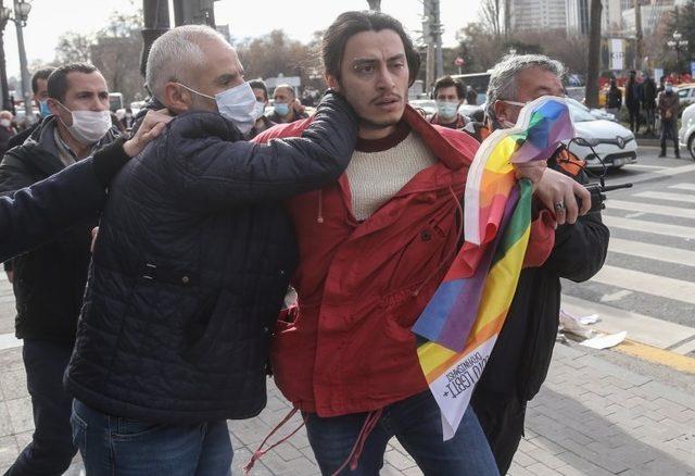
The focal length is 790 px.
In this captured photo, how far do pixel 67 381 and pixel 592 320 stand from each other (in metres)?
5.13

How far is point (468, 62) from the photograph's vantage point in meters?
51.9

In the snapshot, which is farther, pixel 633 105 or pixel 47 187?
pixel 633 105

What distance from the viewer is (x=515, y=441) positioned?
2.71m

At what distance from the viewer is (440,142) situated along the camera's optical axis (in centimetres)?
228

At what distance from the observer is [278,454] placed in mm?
4000

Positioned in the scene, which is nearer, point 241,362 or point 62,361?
point 241,362

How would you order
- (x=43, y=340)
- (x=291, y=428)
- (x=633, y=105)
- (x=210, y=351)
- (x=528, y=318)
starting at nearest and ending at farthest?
1. (x=210, y=351)
2. (x=528, y=318)
3. (x=43, y=340)
4. (x=291, y=428)
5. (x=633, y=105)

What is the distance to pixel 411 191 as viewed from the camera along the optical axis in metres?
2.22

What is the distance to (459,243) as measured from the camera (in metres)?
2.27

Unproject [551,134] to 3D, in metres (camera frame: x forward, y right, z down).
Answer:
(2.09, 0.54, -0.27)

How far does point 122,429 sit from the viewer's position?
207cm

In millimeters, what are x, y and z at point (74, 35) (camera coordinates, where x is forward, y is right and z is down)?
(55562, -19092, -14158)

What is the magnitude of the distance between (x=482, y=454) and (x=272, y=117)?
7.77m

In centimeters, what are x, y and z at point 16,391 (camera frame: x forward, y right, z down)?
(514, -214, 99)

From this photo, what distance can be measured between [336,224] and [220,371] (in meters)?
0.51

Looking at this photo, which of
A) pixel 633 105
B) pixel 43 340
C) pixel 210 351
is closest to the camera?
pixel 210 351

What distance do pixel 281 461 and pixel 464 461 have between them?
1.88 m

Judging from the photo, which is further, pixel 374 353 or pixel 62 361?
pixel 62 361

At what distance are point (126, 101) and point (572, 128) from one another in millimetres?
67201

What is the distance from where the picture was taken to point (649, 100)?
75.3 ft

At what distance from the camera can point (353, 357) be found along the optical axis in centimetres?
222

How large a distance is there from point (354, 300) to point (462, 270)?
0.32m
